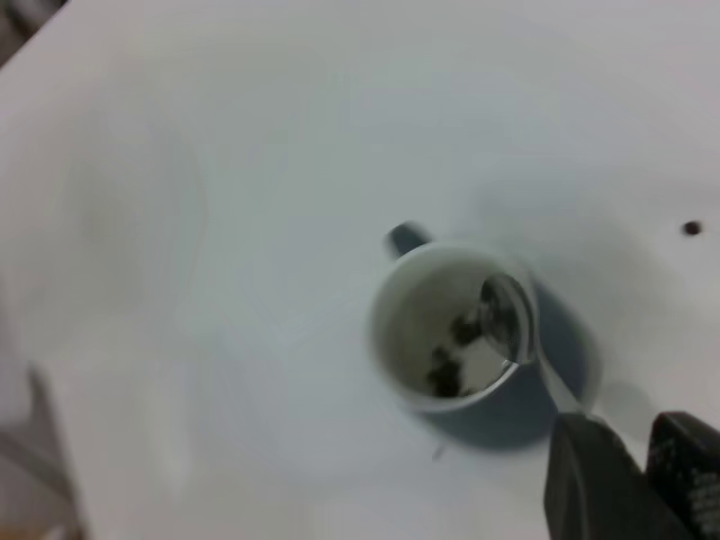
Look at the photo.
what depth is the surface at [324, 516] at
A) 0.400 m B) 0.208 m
A
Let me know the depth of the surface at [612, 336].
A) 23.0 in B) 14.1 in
B
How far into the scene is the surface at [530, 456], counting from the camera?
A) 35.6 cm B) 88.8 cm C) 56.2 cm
A
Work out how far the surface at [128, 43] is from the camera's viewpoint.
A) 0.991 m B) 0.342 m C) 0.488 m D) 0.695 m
D
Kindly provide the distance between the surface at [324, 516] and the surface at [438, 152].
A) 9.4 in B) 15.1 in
A
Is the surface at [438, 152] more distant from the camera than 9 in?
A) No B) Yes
B
